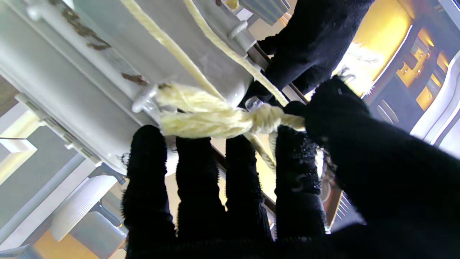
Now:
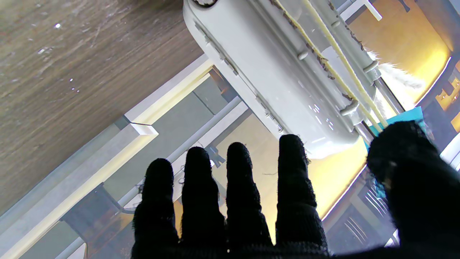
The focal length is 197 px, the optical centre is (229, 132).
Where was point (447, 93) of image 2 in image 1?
[410, 67]
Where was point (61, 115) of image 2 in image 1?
out of view
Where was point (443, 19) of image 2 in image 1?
out of view
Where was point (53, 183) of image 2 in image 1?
out of view
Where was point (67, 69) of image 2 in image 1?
out of view
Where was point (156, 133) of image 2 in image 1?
[34, 149]
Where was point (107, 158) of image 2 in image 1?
out of view
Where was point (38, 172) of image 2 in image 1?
out of view
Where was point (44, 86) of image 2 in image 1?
out of view
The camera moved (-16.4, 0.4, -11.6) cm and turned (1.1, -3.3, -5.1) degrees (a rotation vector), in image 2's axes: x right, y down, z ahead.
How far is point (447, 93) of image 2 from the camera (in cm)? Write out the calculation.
Match in image 1: (410, 67)
Lens distortion: too large to triangulate
Depth by eye ≈ 59.5 cm
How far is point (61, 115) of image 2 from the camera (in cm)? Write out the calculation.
Match in image 1: out of view, so can't triangulate
Depth by eye ≈ 31.4 cm
